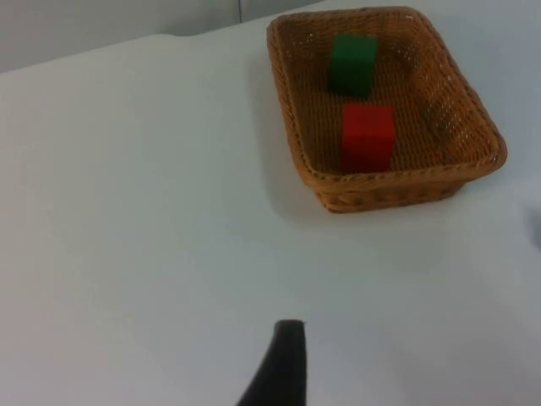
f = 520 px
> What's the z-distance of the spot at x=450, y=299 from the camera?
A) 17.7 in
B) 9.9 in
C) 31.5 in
A) 17.7 in
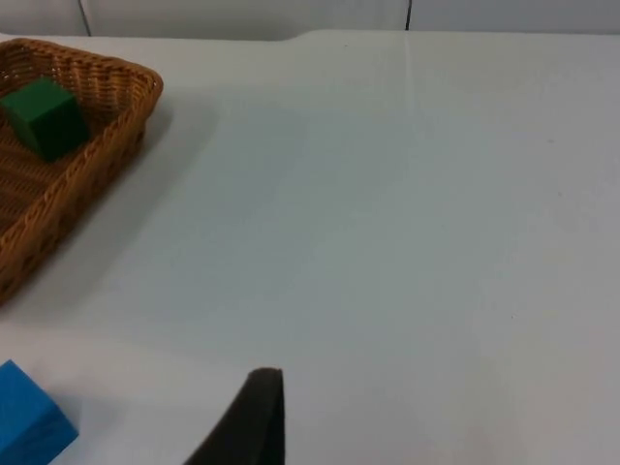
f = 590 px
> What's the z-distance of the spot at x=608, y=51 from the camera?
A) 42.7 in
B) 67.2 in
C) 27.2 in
C) 27.2 in
